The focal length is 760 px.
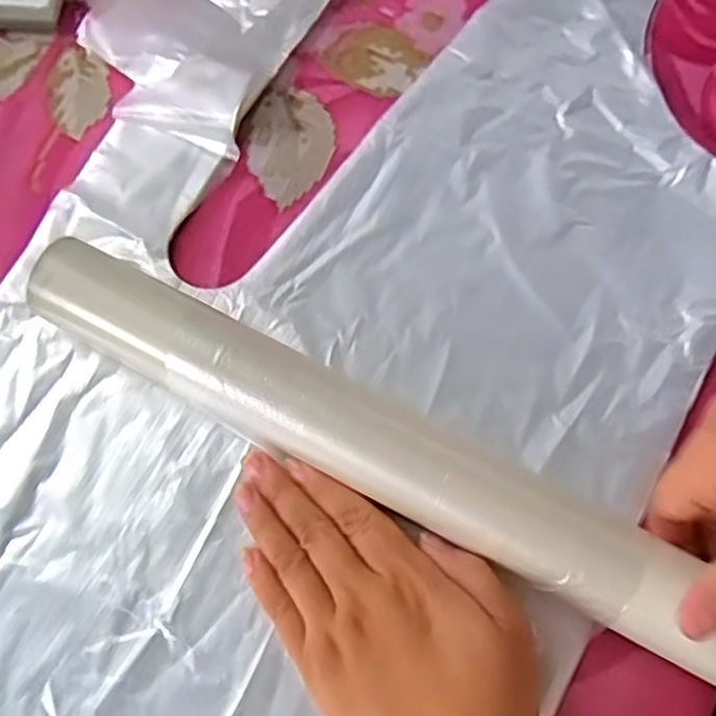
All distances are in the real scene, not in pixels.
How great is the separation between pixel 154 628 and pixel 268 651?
48 millimetres

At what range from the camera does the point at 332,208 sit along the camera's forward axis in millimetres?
370

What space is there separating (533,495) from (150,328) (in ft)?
0.564

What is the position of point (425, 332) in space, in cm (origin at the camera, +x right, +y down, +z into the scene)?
(3.1, -1.1, 35.1)

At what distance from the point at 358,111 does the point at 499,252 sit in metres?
0.103

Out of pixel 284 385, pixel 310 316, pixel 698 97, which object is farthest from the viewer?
pixel 698 97

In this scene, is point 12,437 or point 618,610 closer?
point 618,610

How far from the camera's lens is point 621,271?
359 millimetres

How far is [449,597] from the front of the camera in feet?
0.914

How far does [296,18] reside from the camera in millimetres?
401

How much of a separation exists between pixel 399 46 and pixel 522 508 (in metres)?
0.246

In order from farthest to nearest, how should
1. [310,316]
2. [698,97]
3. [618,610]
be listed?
[698,97] → [310,316] → [618,610]

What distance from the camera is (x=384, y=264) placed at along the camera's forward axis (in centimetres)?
36.1

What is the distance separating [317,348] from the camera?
346 millimetres

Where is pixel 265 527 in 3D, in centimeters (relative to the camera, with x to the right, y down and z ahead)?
(-3.9, 7.1, 31.2)

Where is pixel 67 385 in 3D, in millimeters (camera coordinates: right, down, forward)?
(-133, 13, 343)

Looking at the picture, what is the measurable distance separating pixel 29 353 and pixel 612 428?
0.264 metres

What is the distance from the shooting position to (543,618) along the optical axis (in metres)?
0.304

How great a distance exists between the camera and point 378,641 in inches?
10.80

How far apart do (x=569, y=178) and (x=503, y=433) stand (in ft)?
0.426

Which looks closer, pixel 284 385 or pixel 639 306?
pixel 284 385

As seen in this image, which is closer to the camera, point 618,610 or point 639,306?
point 618,610

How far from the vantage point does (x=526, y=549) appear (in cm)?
28.9
